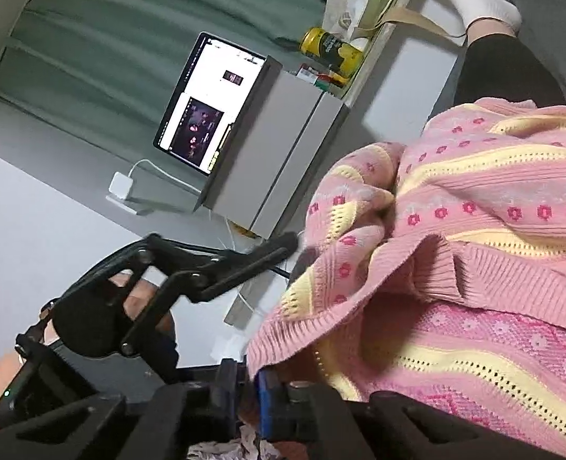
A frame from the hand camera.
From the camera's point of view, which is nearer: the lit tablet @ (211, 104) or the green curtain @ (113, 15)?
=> It's the lit tablet.
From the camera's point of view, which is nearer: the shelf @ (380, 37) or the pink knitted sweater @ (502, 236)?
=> It's the pink knitted sweater.
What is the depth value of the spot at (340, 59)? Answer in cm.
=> I'd say 75.2 cm.
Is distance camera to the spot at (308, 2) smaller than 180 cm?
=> yes
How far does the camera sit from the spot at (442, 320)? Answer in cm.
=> That's 18.0 cm.
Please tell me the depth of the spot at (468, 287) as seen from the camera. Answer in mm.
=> 175 mm.
